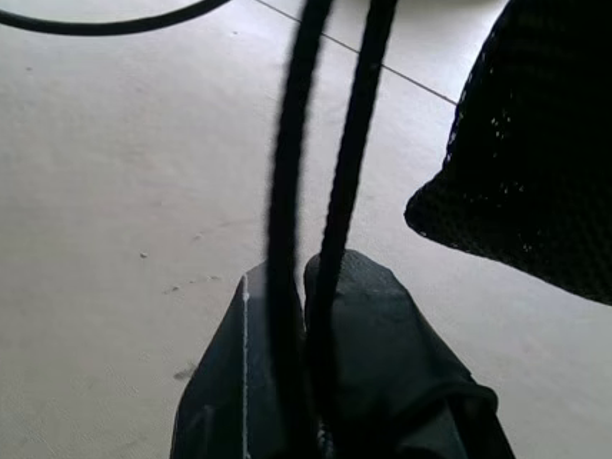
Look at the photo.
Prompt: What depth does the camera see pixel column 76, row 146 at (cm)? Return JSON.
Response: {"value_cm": 24.2}

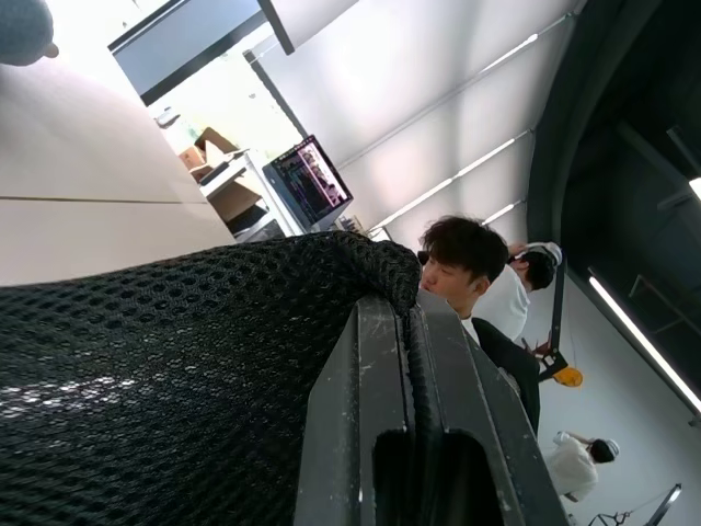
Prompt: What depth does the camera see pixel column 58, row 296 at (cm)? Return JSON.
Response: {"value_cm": 12.2}

